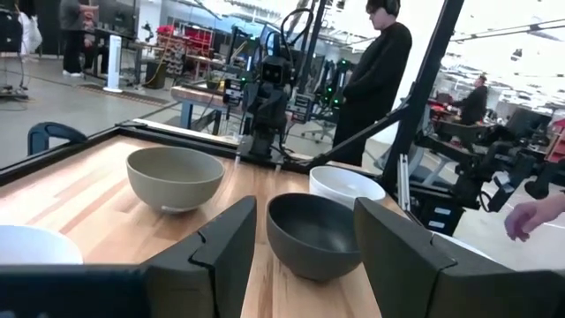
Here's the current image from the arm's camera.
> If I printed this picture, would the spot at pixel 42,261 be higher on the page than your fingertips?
No.
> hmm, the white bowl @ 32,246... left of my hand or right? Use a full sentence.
From the hand's current position, the white bowl @ 32,246 is to the left.
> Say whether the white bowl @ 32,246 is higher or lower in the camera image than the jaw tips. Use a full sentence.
In the camera image, the white bowl @ 32,246 appears lower than the jaw tips.
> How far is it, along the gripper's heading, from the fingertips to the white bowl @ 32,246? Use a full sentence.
In the gripper's forward direction, the gap from the tips to the white bowl @ 32,246 measures 0.111 m.
